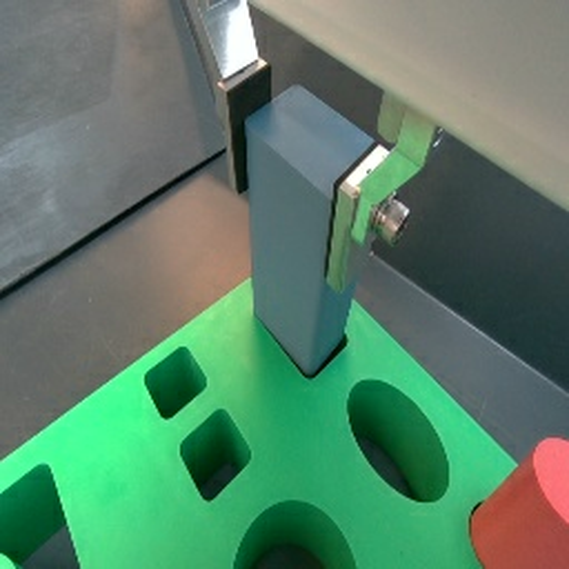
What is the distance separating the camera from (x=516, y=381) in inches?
9.93

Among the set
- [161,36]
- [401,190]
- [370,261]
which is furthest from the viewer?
[161,36]

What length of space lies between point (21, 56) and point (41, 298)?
0.165 m

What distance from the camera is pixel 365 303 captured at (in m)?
0.289

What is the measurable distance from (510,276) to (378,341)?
4.96 inches

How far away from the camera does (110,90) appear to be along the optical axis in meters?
0.340

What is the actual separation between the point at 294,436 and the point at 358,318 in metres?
0.072

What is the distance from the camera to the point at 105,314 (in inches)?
10.78

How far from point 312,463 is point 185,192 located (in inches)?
10.45

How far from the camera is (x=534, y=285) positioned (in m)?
0.247

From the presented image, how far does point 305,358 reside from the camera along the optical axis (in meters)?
0.185

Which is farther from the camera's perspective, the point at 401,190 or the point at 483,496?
the point at 401,190

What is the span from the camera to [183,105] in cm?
38.0

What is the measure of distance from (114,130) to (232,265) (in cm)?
16.0

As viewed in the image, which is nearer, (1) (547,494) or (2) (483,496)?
(1) (547,494)

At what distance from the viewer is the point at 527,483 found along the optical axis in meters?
0.118

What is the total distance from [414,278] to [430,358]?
61 millimetres

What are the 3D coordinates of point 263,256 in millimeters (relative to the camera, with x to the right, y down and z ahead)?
(-7, -10, 170)

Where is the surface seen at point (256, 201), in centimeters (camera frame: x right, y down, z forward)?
(-0.9, -2.7, 15.1)

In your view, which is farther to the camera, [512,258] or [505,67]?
[512,258]

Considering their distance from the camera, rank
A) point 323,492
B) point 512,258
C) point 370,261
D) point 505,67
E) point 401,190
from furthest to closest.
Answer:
point 370,261 > point 401,190 > point 512,258 > point 323,492 > point 505,67

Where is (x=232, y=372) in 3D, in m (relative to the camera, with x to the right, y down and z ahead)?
(-0.025, 0.036, 0.191)

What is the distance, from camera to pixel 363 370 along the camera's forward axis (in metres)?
0.195
